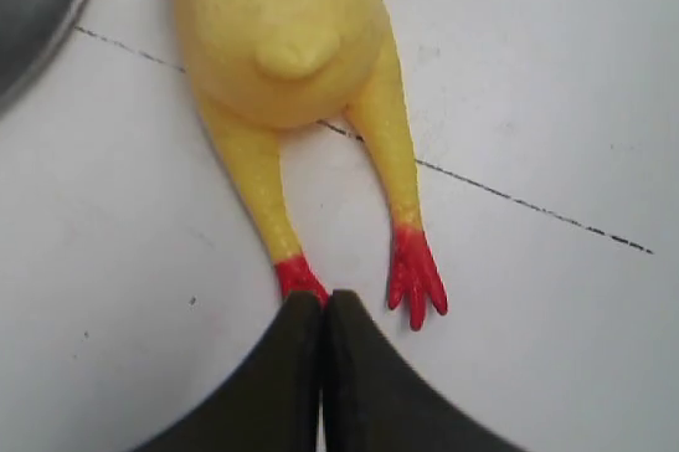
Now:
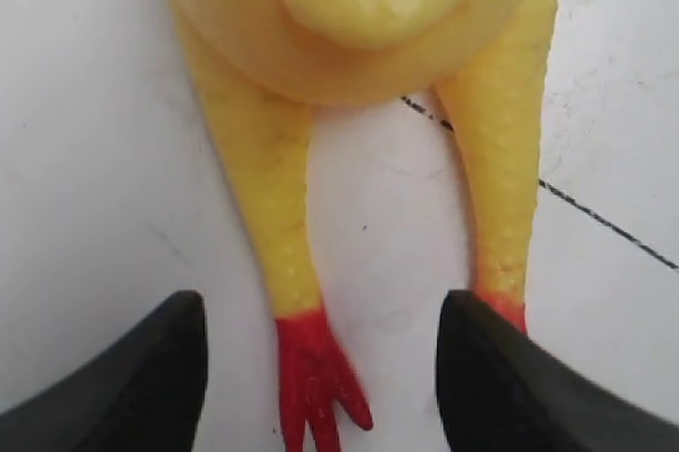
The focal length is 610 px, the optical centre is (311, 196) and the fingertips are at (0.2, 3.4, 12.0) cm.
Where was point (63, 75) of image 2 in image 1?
[124, 147]
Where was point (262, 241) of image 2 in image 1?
[260, 216]
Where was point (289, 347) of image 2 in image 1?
[285, 278]
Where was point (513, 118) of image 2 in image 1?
[390, 121]
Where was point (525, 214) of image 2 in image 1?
[410, 175]
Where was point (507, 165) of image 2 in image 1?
[393, 148]
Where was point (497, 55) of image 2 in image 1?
[372, 89]
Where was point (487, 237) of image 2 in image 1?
[393, 194]
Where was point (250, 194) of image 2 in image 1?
[249, 188]
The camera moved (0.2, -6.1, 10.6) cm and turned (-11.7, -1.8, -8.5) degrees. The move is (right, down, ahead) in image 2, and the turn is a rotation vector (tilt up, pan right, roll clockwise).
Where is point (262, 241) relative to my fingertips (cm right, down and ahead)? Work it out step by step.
Same point in image 1: (260, 216)
Lens distortion: small
Corrected for the turn = (260, 216) rotated by (11.7, 1.8, 8.5) degrees = (286, 84)
Disparity in y = 84 - 241 = -157 px
Pixels from centre = 84 - 196 = -112 px
Depth = (focal length × move down - pixels from centre × move ahead) / disparity = (610 × (-6.1) - (-112) × 10.6) / (-157) = (-3721 - (-1187.2)) / (-157) = -2533.8 / (-157) = 16.1 cm
Right of the camera = (x - centre x) × depth / focal length = (262 - 311) × 16.1 / 610 = -1.3 cm
Down from the camera = (y - centre y) × depth / focal length = (241 - 196) × 16.1 / 610 = 1.2 cm
From the fingertips = (right, down, depth) - fingertips = (-1.3, 1.2, 16.1) - (0.2, 3.4, 12.0) = (-1.5, -2.2, 4.1) cm
Would the fingertips close on that exact spot? no
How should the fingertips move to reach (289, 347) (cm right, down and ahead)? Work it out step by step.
Same point in image 1: (285, 278)
Lens distortion: small
Corrected for the turn = (285, 278) rotated by (11.7, 1.8, 8.5) degrees = (302, 150)
Disparity in y = 150 - 347 = -197 px
Pixels from centre = 150 - 196 = -46 px
Depth = (focal length × move down - pixels from centre × move ahead) / disparity = (610 × (-6.1) - (-46) × 10.6) / (-197) = (-3721 - (-487.6)) / (-197) = -3233.4 / (-197) = 16.4 cm
Right of the camera = (x - centre x) × depth / focal length = (289 - 311) × 16.4 / 610 = -0.6 cm
Down from the camera = (y - centre y) × depth / focal length = (347 - 196) × 16.4 / 610 = 4.1 cm
From the fingertips = (right, down, depth) - fingertips = (-0.6, 4.1, 16.4) - (0.2, 3.4, 12.0) = (-0.8, 0.7, 4.4) cm
Would the fingertips close on that exact spot? no
